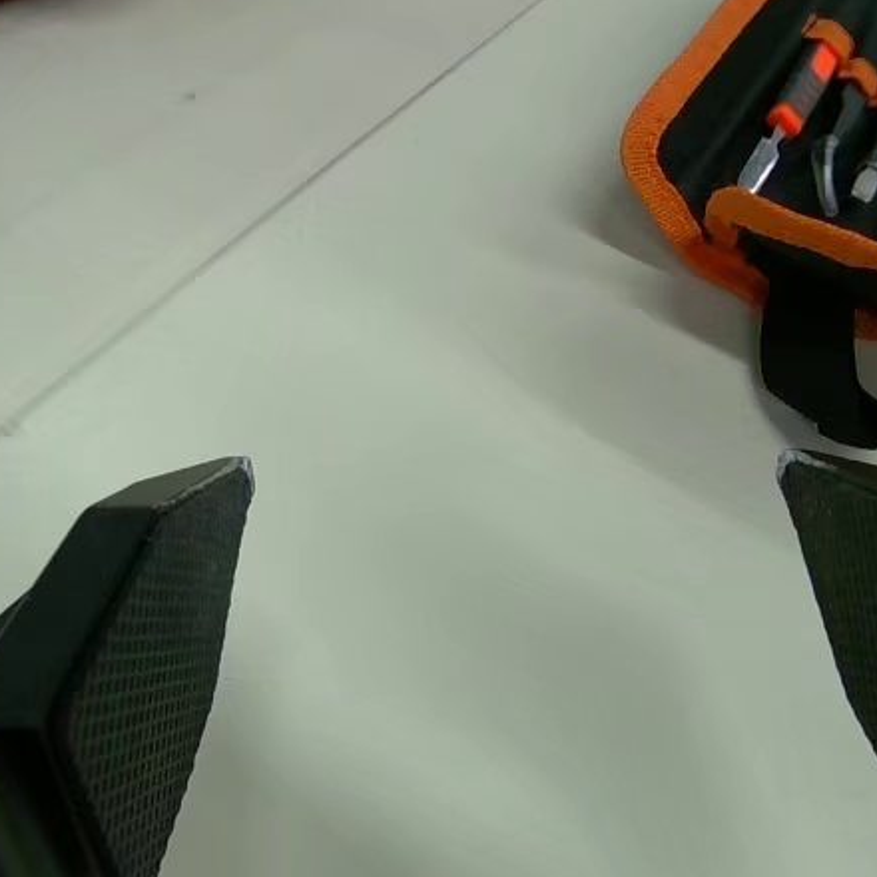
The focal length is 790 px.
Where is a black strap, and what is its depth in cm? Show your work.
Position in the image: (816, 361)
Edge pixels: (765, 386), (853, 348)
Span in pixels = √((853 - 765)² + (386 - 348)²) = 96 px
True span ≈ 2.3 cm
Depth = focal length · true span / span in pixels = 790 · 2.3 / 96 = 18.9 cm
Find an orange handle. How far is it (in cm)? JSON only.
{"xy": [788, 112], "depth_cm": 20.9}
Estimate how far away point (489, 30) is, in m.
0.270
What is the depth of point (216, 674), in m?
0.089
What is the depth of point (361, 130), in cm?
24.0
